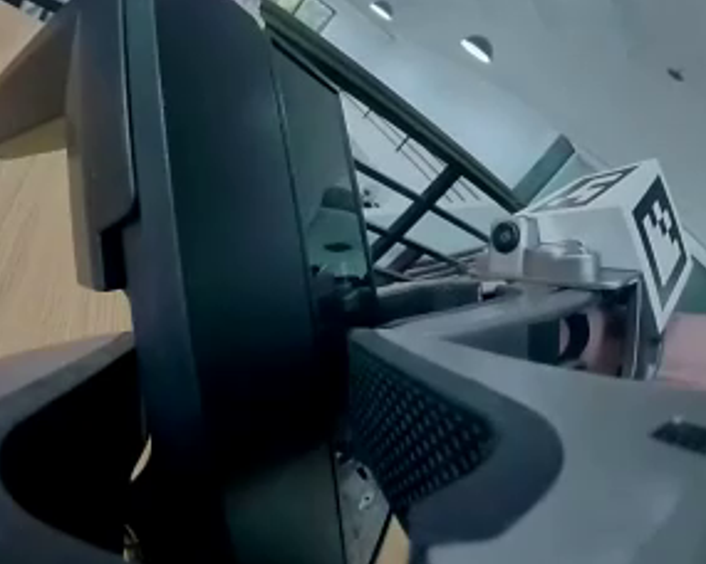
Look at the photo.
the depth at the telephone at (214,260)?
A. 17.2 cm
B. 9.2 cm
B. 9.2 cm
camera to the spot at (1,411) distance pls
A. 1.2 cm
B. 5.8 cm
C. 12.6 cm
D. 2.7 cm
B. 5.8 cm
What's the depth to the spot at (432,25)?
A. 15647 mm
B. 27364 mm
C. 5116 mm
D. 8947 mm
C. 5116 mm
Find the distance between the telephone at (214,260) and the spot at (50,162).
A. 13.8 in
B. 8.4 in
A. 13.8 in
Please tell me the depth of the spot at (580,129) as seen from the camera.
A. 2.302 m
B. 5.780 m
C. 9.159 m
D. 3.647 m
B. 5.780 m
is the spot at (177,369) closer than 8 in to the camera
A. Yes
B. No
A. Yes
